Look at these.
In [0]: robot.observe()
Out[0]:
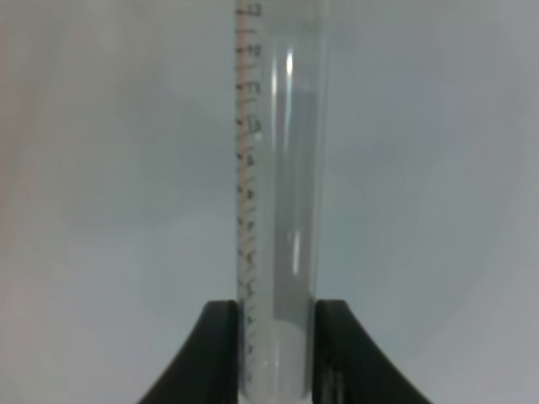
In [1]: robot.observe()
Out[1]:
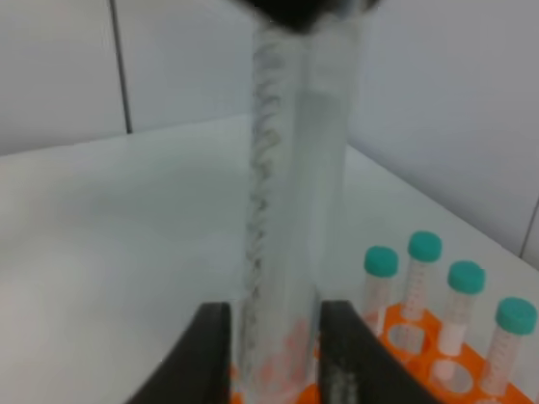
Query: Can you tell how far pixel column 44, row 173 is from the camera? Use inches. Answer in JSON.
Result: {"result_in": 26.8}
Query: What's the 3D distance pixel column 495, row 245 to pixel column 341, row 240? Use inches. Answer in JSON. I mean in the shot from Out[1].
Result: {"result_in": 6.3}
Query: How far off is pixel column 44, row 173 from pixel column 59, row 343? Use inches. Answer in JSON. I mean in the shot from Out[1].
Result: {"result_in": 11.0}
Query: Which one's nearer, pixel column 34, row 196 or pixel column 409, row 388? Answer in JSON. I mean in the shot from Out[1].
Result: {"result": "pixel column 409, row 388"}
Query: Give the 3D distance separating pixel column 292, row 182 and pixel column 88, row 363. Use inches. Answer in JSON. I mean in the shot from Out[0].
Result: {"result_in": 7.6}
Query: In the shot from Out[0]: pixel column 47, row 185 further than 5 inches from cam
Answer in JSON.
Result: {"result": true}
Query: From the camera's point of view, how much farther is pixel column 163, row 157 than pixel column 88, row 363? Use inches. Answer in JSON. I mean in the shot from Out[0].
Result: {"result_in": 7.2}
